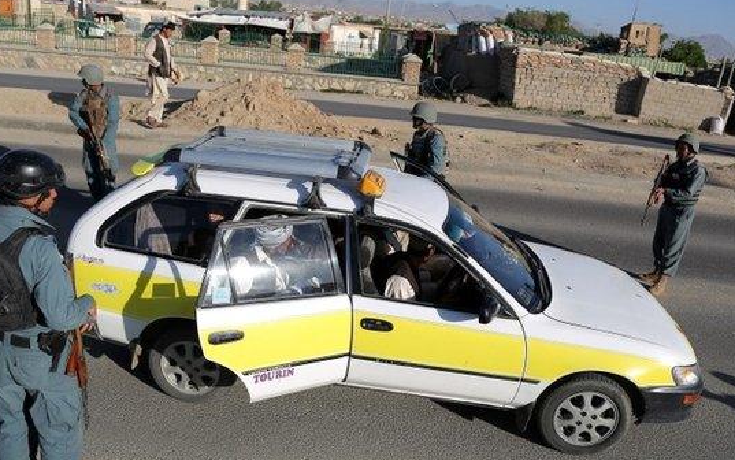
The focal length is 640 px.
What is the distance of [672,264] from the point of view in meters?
7.60

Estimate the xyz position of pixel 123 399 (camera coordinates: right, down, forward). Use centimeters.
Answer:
(-178, 123, 467)

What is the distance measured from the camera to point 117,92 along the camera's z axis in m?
21.8

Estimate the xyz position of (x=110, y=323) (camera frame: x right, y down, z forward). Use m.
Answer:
(-1.83, 0.67, 4.55)

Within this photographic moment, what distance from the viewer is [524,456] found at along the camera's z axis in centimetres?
447

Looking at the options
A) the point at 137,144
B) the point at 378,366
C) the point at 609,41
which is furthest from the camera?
the point at 609,41

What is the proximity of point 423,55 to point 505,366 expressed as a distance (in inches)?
1259

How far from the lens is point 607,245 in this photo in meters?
9.35

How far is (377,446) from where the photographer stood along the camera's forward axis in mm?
4415

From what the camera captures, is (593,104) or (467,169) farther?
(593,104)

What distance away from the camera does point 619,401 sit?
433 centimetres

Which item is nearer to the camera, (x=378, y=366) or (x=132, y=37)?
(x=378, y=366)

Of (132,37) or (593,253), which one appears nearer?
(593,253)

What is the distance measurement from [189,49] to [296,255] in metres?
24.6

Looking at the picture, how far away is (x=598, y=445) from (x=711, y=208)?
373 inches

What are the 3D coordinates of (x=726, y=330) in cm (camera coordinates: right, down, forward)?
(377, 106, 675)

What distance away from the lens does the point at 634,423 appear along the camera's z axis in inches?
180

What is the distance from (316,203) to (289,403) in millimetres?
1599

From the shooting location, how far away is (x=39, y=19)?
88.7 feet

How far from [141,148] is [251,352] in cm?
1003

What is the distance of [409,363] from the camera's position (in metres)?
4.33

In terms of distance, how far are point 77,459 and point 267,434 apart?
4.25 feet

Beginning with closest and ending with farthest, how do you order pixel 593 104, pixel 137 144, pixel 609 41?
pixel 137 144
pixel 593 104
pixel 609 41
